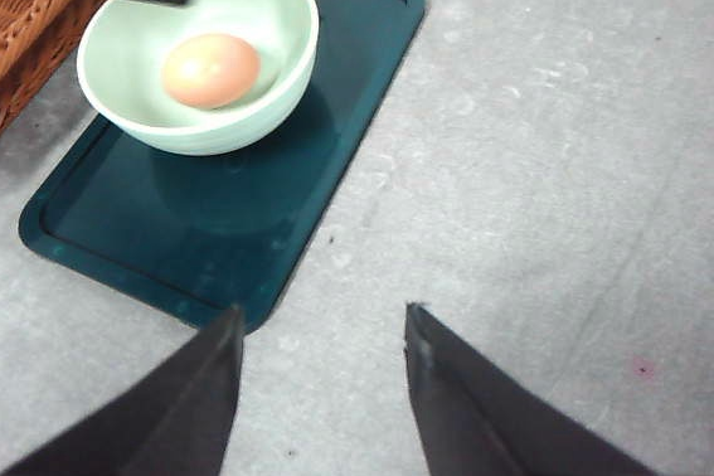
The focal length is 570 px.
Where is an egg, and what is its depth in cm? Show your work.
Location: (212, 69)
Endpoints: (161, 70), (258, 70)
Size in the image = 258 - 161 = 97 px
Physical size ~ 6.1 cm
Distance from the camera = focal length * physical size / size in the image = 570 * 6.1 / 97 = 35.8 cm
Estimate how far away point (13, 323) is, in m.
0.308
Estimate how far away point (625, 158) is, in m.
0.315
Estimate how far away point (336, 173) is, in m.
0.324
